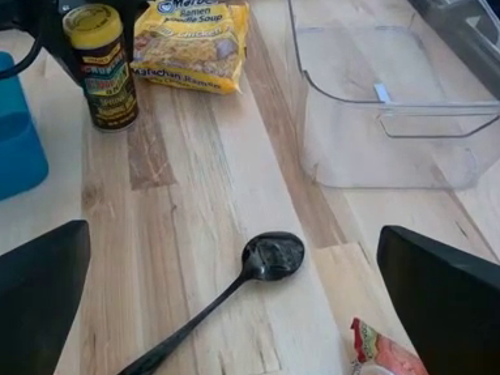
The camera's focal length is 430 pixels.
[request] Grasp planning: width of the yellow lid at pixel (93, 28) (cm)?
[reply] I'd put it at 4.4cm.
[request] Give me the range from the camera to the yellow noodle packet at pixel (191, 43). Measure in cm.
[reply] It's about 42.6cm away.
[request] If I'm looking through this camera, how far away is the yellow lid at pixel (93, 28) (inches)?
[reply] I'd say 13.2in.
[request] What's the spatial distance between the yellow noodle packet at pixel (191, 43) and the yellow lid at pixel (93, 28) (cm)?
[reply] Straight line: 11.9cm.
